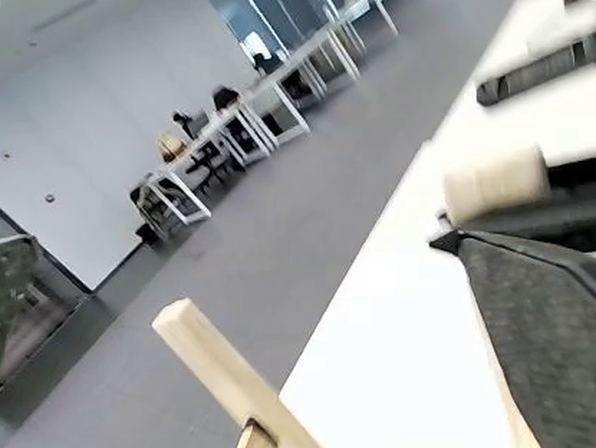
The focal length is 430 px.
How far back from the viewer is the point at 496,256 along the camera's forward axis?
82mm

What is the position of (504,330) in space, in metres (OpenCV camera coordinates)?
(0.037, 0.019, 0.080)

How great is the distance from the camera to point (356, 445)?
426 mm

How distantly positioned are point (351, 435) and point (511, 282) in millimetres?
418

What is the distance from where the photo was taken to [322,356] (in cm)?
58.2

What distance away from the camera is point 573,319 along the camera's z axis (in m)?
0.06

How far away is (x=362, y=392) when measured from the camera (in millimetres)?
480

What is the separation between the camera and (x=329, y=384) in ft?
1.73

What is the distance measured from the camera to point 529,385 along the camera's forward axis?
2.92 inches

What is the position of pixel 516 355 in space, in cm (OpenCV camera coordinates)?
(3.8, 2.3, 7.8)

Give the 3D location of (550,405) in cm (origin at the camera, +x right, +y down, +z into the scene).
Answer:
(3.9, 2.8, 6.9)

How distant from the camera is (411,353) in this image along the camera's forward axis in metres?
0.48

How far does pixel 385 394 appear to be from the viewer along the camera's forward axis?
0.46m
